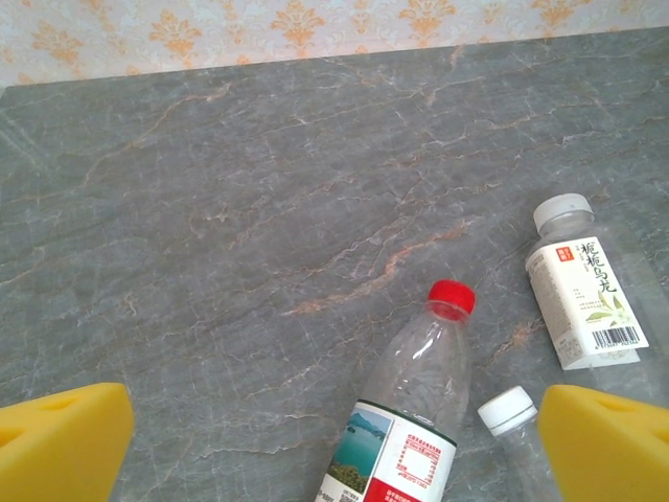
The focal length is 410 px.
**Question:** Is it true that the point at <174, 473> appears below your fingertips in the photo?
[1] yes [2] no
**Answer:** 1

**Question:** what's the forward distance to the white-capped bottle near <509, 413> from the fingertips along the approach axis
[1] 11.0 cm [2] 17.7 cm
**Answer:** 1

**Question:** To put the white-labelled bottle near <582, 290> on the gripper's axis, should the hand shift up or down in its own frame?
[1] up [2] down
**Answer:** 2

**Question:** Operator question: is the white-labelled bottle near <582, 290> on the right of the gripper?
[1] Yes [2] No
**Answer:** 1

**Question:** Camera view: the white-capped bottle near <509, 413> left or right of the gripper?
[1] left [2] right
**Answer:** 2

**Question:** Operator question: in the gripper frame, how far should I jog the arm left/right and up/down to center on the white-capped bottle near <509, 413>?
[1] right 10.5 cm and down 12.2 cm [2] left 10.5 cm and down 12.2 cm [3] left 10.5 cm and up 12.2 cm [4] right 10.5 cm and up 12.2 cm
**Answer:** 1

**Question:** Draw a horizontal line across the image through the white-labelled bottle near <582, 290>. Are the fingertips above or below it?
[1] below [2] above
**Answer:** 1

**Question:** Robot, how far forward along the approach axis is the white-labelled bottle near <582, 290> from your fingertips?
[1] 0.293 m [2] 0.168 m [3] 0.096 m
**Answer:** 2

